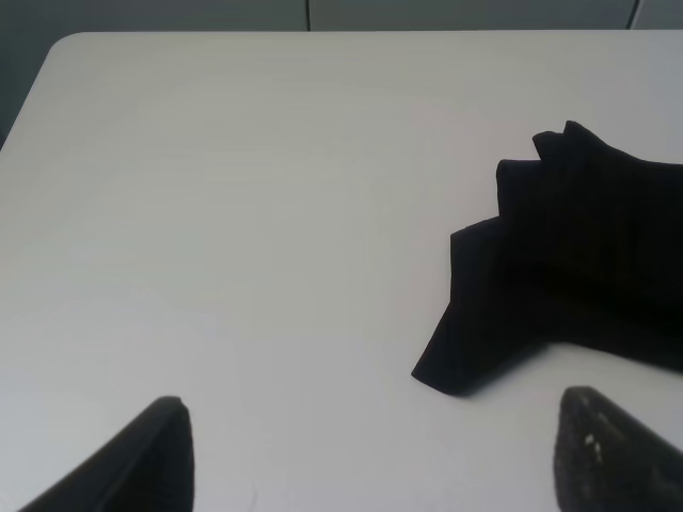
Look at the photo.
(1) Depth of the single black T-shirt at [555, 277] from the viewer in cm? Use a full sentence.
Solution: The depth of the single black T-shirt at [555, 277] is 45.8 centimeters.
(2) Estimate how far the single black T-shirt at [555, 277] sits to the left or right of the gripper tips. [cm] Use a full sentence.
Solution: In the left-right direction, the single black T-shirt at [555, 277] is displaced from the claw by 14.5 centimeters right.
